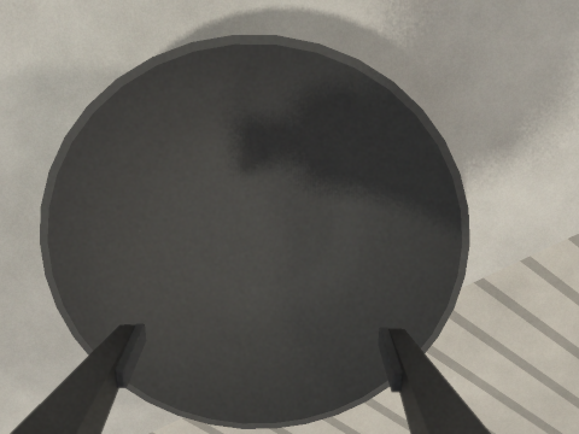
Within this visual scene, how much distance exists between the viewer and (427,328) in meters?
0.22

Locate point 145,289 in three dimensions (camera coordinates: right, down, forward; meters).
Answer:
(-0.066, 0.033, 0.239)

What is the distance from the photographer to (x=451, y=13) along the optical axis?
0.714ft

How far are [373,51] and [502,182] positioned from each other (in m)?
0.09

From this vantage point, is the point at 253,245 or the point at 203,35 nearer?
the point at 203,35

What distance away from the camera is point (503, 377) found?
11.17 inches

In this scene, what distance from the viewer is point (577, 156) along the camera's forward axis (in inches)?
9.48

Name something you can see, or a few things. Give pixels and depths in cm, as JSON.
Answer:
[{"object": "bowl", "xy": [255, 228], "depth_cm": 24.4}]

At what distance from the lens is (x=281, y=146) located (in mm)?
230

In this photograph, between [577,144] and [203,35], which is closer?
[203,35]

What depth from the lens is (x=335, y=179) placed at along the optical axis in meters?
0.24

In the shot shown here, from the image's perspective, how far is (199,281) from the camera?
0.25m

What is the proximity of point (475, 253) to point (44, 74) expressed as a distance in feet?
0.69

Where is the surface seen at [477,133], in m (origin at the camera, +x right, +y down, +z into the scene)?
(0.083, -0.037, 0.236)

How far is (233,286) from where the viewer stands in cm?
25.3

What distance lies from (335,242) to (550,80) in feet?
0.38

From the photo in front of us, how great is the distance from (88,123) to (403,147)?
0.387 ft
